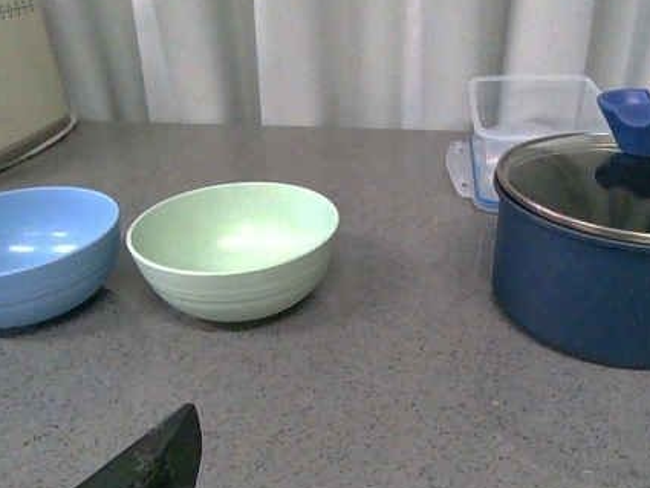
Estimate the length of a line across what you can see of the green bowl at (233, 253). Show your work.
Actual size ≈ 12.2 cm
Opposite edges: (130, 251), (331, 251)
Size in pixels = 331 − 130 = 201 px
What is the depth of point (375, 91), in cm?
76.3
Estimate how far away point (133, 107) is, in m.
0.801
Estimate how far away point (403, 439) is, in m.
0.307
